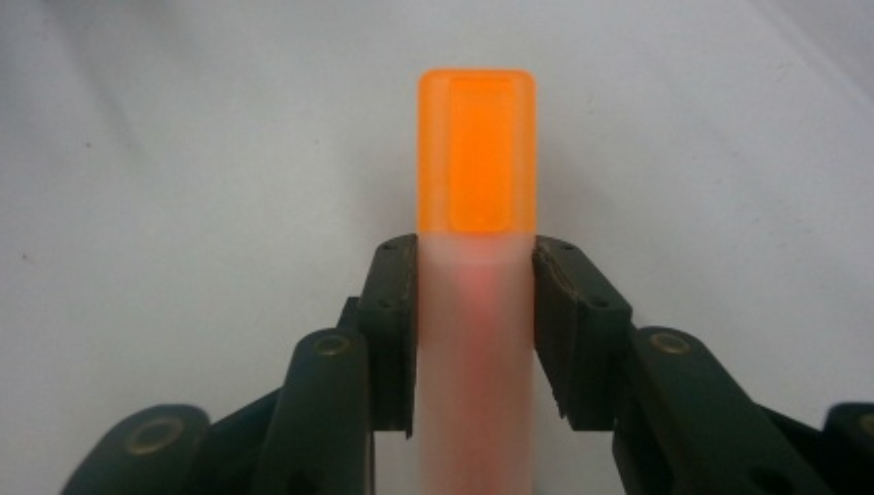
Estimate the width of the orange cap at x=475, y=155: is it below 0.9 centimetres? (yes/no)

No.

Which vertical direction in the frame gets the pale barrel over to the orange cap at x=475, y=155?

Up.

